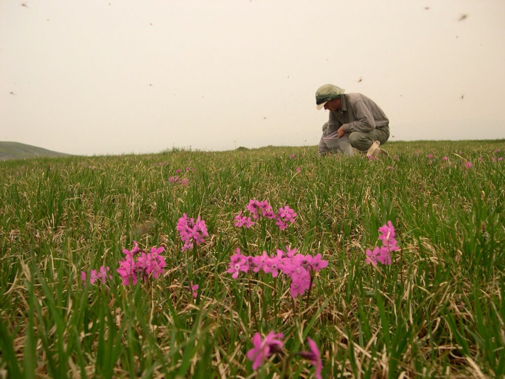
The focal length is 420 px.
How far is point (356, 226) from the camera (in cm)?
199.6
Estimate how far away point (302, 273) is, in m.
1.401
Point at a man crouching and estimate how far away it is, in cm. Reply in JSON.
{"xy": [351, 123], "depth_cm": 436.9}
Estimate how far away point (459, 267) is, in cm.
161.0
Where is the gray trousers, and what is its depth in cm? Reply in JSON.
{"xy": [352, 140], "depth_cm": 439.2}
